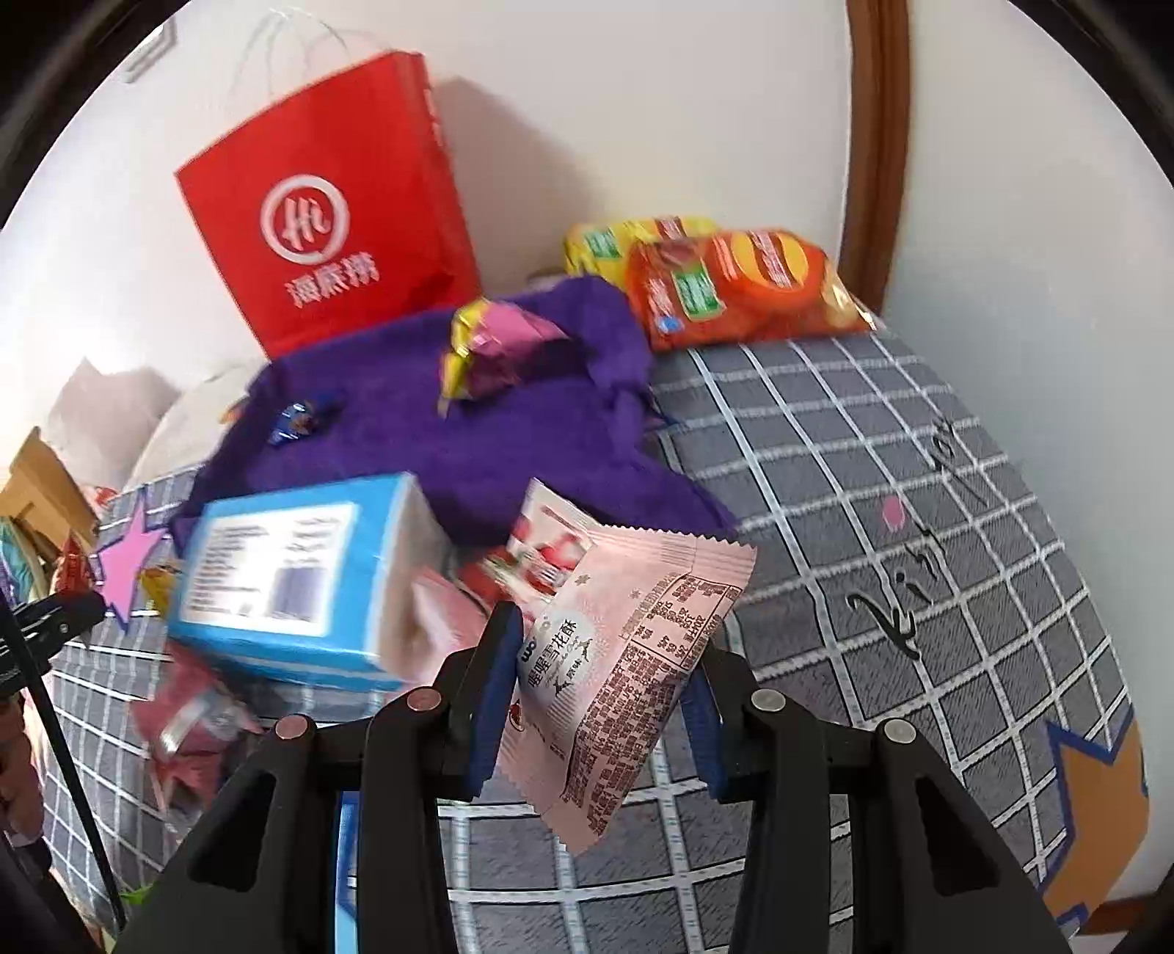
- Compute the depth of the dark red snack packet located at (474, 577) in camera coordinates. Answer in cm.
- approx. 20.7 cm
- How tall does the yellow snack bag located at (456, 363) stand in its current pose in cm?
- approx. 6.5 cm
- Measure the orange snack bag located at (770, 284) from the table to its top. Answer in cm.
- approx. 6.6 cm
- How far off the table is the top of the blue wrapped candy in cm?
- approx. 1.9 cm
